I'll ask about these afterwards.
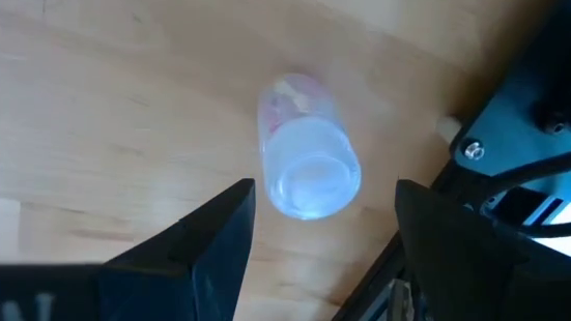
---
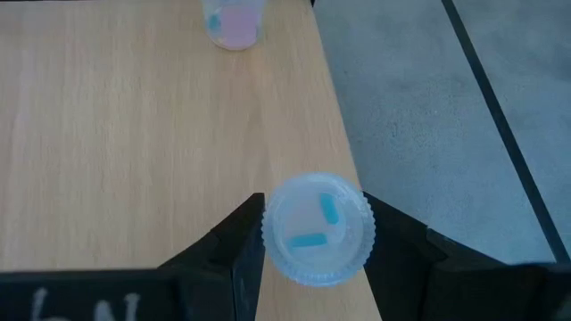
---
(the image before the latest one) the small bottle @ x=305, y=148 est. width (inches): 1.2
